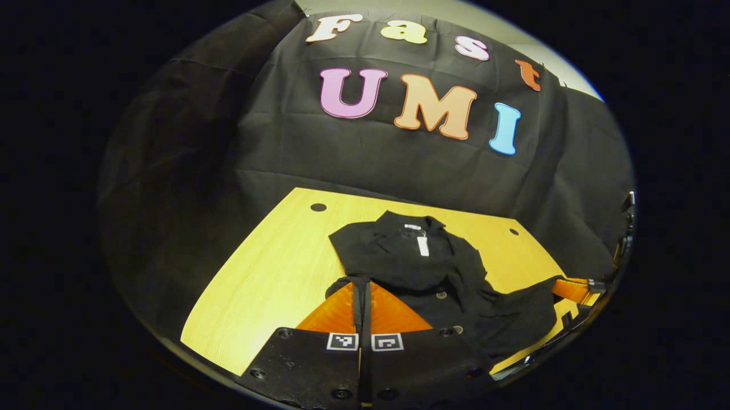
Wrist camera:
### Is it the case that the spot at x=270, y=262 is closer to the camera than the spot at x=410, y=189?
Yes

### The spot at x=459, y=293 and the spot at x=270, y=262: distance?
38.4 cm

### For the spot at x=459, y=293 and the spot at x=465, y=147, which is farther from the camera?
The spot at x=465, y=147

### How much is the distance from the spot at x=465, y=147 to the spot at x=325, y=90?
67.3 cm

